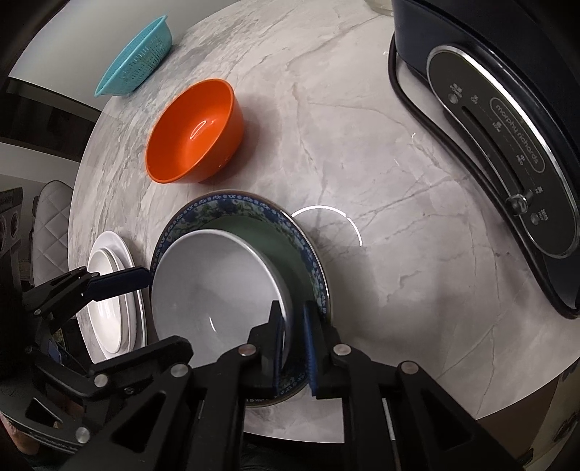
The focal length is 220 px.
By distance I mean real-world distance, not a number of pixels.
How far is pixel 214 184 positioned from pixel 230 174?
0.069 ft

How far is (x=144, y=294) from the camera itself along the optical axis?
0.233 m

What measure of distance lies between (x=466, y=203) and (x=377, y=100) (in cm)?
11.5

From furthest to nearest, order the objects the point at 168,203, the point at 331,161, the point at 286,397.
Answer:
the point at 168,203
the point at 331,161
the point at 286,397

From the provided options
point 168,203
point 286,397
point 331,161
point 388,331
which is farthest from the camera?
point 168,203

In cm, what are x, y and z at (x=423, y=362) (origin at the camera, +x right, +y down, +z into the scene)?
(10.2, 8.6, 13.3)

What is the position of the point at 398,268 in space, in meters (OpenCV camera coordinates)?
(0.076, 0.012, 0.146)

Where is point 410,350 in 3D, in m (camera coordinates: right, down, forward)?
(0.090, 0.075, 0.138)

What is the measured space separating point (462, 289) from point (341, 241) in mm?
103

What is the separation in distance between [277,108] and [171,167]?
0.123 metres

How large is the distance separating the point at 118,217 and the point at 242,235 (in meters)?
0.274

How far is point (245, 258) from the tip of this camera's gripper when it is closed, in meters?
0.049

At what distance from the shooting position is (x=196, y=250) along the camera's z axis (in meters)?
0.145

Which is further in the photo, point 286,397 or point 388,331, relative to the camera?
point 388,331

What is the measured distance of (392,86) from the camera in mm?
144

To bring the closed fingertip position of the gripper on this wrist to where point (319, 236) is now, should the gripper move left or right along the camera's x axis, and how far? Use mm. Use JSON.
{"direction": "right", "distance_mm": 20}

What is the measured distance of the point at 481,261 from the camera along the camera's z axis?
0.122 meters

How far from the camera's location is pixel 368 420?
0.045 metres

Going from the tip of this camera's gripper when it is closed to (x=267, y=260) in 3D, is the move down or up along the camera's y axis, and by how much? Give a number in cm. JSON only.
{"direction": "up", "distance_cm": 3.2}

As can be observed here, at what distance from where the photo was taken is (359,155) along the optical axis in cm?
15.8

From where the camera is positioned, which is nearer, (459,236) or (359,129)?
(459,236)

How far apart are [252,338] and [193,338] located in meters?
0.095

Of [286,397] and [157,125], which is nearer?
[286,397]

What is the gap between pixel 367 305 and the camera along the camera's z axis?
0.152 m

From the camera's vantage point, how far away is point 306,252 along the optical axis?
11.8cm

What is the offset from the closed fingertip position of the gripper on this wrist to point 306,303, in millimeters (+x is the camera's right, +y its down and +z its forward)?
(7, -9, -15)

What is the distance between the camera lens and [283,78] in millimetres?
185
